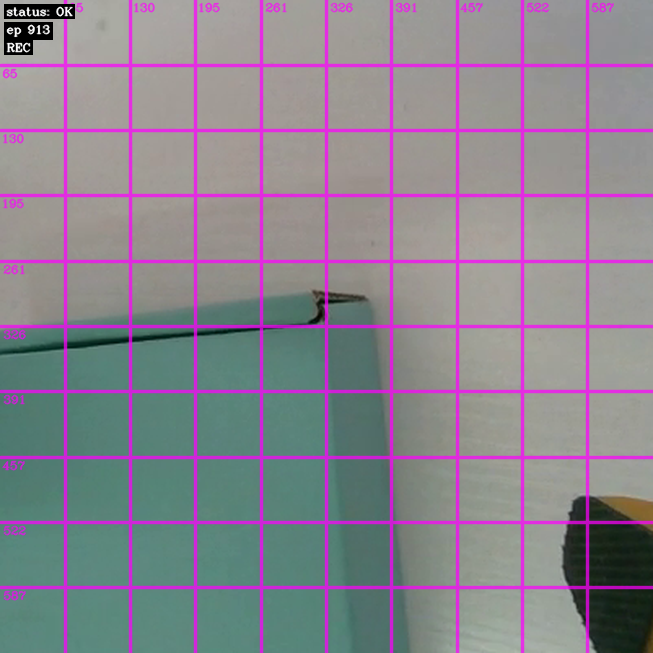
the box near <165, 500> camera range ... 6 inches.
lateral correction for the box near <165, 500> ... Left.
